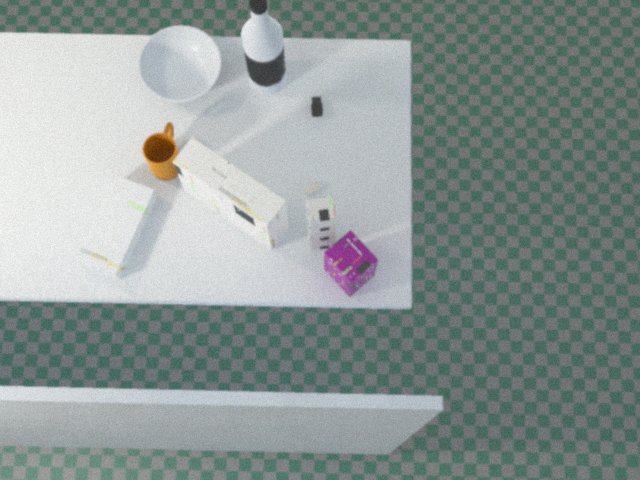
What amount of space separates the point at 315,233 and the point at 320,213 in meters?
0.085

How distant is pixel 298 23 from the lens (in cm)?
287.0

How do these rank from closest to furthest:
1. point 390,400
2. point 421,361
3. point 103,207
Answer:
1. point 390,400
2. point 103,207
3. point 421,361

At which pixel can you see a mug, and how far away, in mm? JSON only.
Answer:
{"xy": [161, 152], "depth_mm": 1898}

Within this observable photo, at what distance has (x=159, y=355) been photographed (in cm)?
260.2

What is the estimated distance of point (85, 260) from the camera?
1.804 meters

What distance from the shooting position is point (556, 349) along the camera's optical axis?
8.545 ft

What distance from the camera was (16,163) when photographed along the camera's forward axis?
1896 millimetres

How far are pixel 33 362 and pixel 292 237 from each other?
3.573 feet

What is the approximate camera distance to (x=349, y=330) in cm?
262.0

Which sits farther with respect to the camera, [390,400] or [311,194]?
[311,194]

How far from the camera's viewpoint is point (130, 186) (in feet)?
6.048

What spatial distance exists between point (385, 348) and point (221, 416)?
1.088 meters

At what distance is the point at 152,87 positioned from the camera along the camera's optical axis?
1907 mm

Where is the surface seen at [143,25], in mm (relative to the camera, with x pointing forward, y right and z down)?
(2869, -527, -641)

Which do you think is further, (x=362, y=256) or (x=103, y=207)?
(x=103, y=207)

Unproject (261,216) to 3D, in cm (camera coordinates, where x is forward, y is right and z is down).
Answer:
(169.4, -10.3, -4.1)

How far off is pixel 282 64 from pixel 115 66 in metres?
0.359
